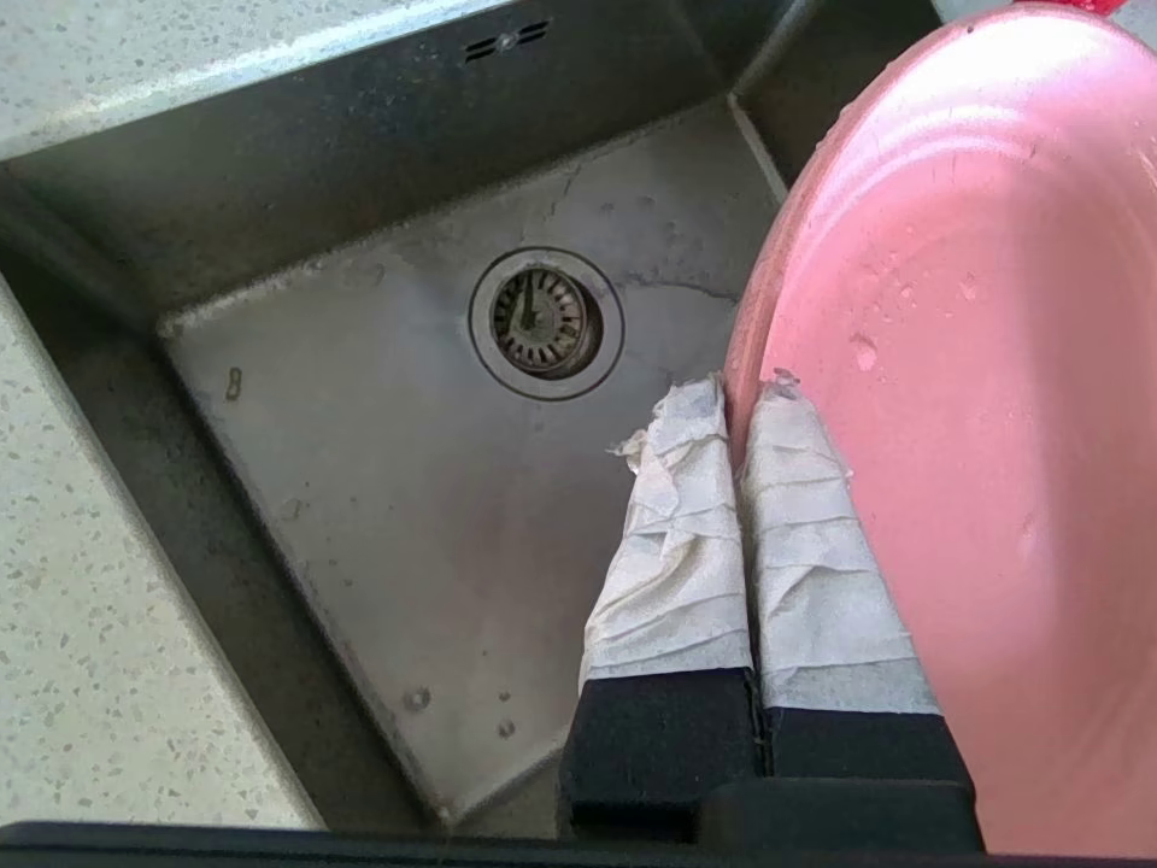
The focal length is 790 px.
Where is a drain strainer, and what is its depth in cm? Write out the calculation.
Position in the image: (542, 303)
Edges: (469, 324), (621, 324)
Size in pixels = 621 − 469 = 152 px
Physical size ≈ 11.6 cm
Distance = focal length × physical size ÷ size in pixels = 790 × 11.6 ÷ 152 = 60.3 cm
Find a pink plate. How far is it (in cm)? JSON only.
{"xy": [1014, 305], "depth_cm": 19.5}
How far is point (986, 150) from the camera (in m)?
0.180
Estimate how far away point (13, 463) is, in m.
0.288
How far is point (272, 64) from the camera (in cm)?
35.4
